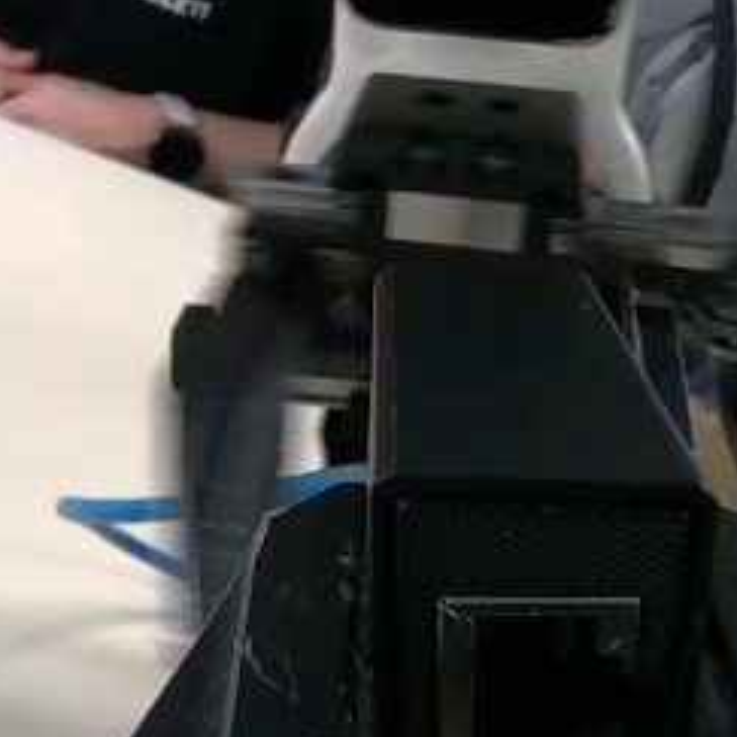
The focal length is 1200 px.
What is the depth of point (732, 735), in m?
0.066
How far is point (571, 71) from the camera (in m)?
0.166
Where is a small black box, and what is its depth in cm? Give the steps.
Pixel: (532, 617)
Edges: (379, 703), (682, 713)
Span in pixels = √((682 − 379)² + (713 − 703)²) = 303 px
Real span ≈ 1.9 cm
Depth = focal length × real span / span in pixels = 1200 × 1.9 / 303 = 7.5 cm
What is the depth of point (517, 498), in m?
0.071
